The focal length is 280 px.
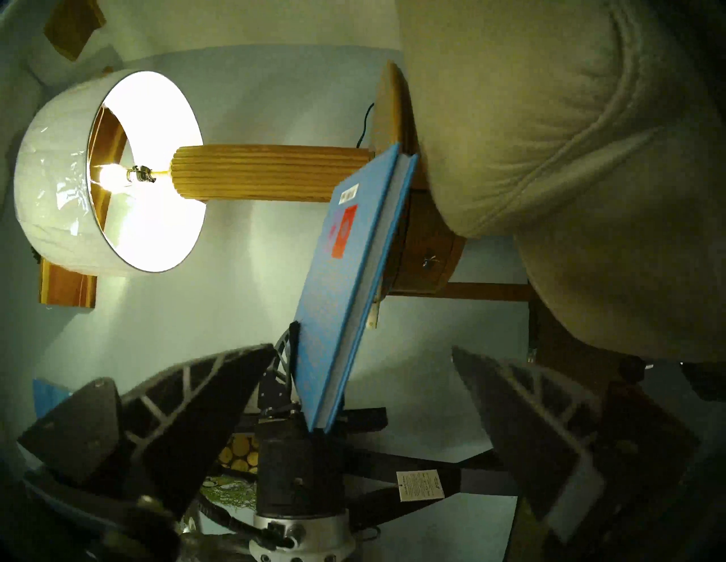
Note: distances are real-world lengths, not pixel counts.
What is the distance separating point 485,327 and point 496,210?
0.905 metres

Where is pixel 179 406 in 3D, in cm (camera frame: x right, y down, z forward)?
(-4.8, 3.5, 6.6)

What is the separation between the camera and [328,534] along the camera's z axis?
0.167 meters

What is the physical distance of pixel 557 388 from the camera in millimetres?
67

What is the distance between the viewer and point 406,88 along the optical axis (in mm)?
369

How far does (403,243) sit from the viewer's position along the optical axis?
41.9 centimetres

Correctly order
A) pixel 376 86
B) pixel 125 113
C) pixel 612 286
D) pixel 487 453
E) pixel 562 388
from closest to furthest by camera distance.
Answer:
pixel 562 388, pixel 612 286, pixel 125 113, pixel 487 453, pixel 376 86

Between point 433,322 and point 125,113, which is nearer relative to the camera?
point 125,113

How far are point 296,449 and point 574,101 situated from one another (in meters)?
0.251

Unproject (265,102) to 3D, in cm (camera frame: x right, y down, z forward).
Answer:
(-36.2, -66.9, 99.3)

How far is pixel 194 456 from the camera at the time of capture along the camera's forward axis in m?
0.068

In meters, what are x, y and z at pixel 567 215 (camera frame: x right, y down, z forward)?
(0.110, -0.032, 0.133)

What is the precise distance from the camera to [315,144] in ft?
3.208

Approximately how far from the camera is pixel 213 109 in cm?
97.8

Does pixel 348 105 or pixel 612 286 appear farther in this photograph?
pixel 348 105

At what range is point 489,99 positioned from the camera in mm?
110

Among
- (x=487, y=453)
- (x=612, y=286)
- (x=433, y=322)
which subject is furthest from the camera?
(x=433, y=322)

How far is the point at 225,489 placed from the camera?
616 mm

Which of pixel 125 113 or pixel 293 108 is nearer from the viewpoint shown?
pixel 125 113

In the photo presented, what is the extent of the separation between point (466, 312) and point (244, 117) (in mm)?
1088

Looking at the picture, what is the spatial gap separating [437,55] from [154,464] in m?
0.219

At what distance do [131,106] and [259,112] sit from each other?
1.629 ft

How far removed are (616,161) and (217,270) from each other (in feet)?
3.250
